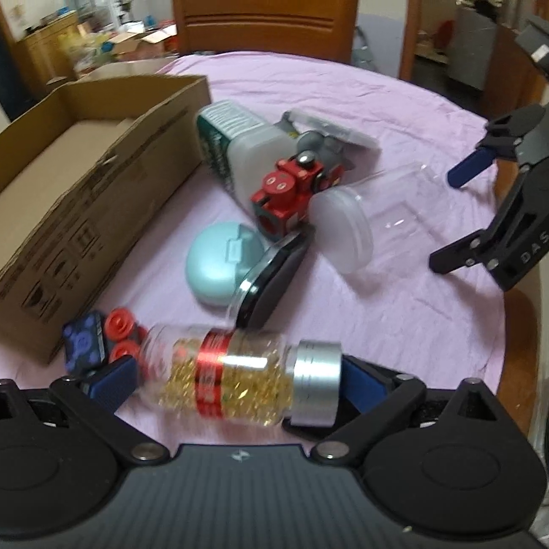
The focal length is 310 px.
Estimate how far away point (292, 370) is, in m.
0.122
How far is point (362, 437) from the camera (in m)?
0.063
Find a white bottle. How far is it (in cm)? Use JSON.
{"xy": [242, 147], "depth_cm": 18.4}
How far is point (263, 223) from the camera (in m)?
0.208
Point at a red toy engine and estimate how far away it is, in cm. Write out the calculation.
Position in the image: (282, 201)
Endpoints: (272, 171), (308, 204)
Apparent size = √((308 - 272)² + (204 - 171)²) = 49 px
Physical size ≈ 3.1 cm
Distance = focal length · physical size / apparent size = 310 · 3.1 / 49 = 19.6 cm
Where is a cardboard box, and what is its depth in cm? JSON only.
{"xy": [43, 245], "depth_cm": 15.2}
